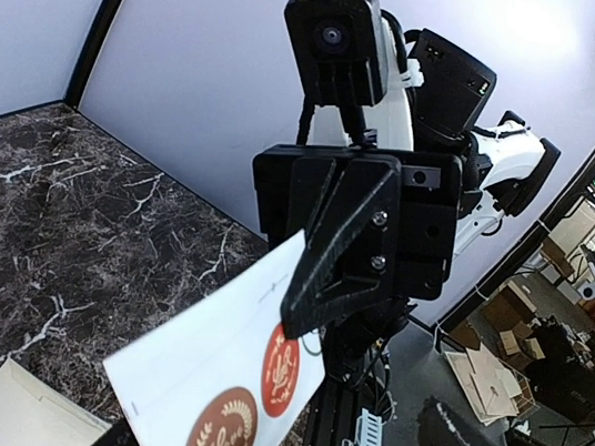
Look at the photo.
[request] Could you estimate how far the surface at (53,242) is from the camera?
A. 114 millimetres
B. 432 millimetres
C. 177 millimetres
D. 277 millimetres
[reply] B
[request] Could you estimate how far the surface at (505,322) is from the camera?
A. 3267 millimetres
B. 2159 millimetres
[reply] A
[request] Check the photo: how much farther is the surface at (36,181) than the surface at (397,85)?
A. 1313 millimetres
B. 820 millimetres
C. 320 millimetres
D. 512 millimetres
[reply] C
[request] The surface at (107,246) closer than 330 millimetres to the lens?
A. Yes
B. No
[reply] B
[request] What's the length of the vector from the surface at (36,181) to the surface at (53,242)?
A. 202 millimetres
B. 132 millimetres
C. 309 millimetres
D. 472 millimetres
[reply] B
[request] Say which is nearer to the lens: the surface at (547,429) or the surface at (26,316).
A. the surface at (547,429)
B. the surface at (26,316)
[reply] B
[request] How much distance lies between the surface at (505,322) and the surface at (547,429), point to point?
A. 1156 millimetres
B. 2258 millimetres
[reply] A
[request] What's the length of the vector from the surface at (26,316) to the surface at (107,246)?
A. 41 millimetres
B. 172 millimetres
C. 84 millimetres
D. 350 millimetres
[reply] B
